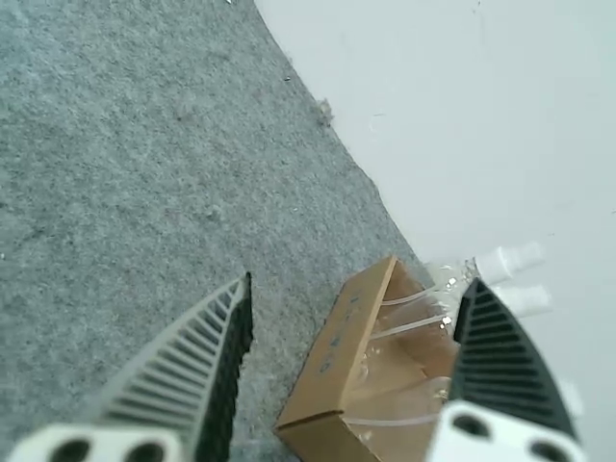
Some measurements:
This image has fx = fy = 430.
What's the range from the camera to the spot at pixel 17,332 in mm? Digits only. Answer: 173
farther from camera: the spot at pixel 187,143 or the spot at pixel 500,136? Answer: spot at pixel 500,136
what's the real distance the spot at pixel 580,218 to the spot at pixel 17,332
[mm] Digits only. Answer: 445
